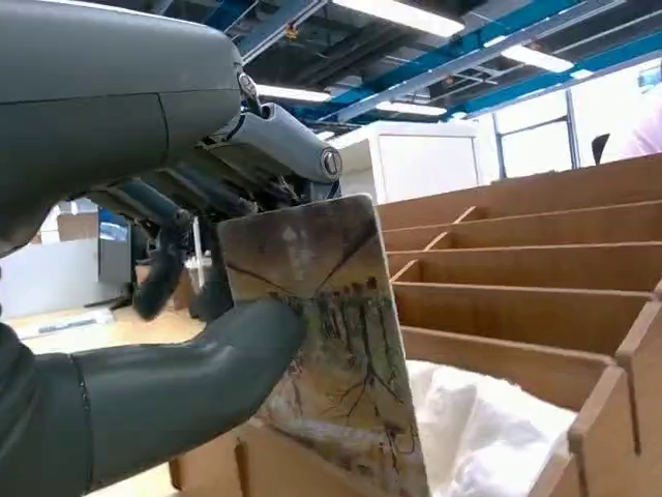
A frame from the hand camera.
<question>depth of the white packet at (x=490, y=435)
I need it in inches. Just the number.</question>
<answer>4.2</answer>
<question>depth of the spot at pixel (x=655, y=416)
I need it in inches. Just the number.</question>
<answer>4.2</answer>
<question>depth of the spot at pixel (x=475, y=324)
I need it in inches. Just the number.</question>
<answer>6.0</answer>
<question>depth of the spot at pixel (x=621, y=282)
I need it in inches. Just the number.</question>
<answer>5.5</answer>
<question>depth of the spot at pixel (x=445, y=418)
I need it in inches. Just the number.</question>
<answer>4.7</answer>
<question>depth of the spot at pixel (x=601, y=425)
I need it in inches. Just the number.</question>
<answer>3.6</answer>
